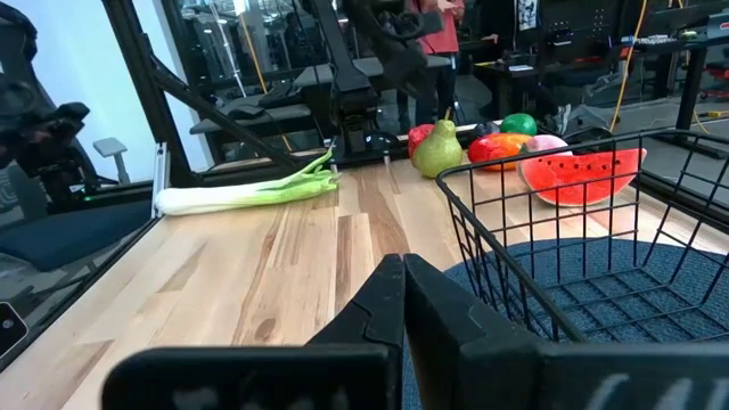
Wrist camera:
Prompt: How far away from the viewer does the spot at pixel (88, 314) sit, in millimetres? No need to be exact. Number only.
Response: 406

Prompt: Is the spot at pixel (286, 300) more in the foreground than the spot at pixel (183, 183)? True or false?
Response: true

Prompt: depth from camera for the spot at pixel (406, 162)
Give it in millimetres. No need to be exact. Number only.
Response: 722

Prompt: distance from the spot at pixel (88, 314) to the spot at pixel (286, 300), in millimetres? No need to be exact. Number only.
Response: 229

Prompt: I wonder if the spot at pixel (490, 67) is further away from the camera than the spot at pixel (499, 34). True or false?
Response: false

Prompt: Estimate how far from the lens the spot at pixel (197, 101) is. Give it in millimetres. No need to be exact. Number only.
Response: 680

